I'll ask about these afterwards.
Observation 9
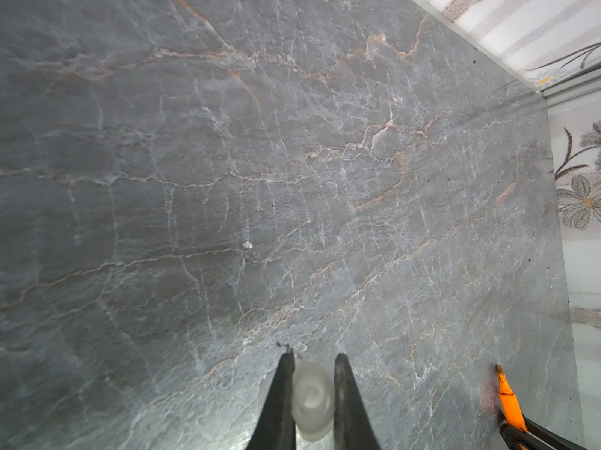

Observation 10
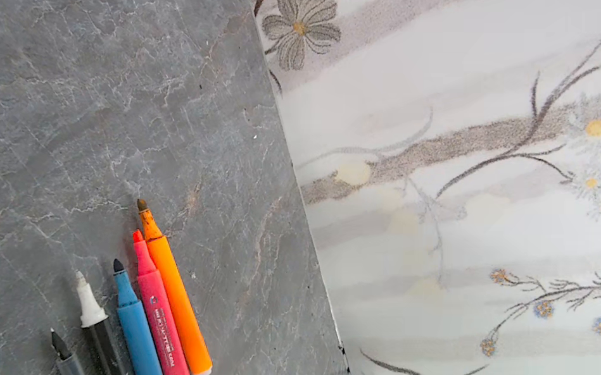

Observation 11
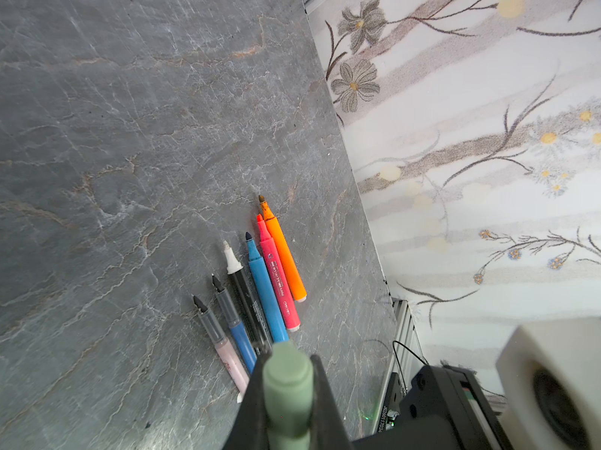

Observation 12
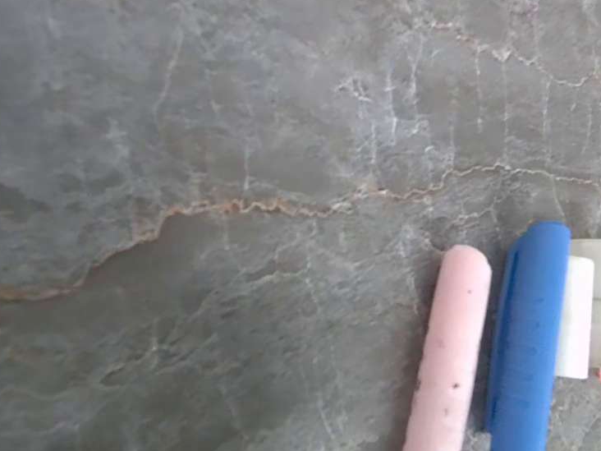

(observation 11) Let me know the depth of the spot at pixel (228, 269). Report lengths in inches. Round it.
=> around 9 inches
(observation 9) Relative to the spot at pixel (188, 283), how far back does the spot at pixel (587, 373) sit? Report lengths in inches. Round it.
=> around 14 inches
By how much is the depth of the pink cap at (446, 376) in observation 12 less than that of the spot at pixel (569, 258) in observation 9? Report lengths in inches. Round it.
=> 14 inches
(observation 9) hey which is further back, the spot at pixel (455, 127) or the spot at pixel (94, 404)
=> the spot at pixel (455, 127)
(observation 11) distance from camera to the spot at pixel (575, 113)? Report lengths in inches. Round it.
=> around 17 inches
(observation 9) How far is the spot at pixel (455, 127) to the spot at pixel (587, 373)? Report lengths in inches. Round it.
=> around 24 inches
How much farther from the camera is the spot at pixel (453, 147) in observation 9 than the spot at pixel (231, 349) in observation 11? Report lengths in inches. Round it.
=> 2 inches
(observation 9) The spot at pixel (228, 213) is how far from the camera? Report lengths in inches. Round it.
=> around 5 inches
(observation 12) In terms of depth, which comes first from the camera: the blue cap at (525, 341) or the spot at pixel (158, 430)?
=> the spot at pixel (158, 430)
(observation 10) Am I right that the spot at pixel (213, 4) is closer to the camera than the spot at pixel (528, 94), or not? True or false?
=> true
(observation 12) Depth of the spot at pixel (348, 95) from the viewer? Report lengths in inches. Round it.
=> around 5 inches
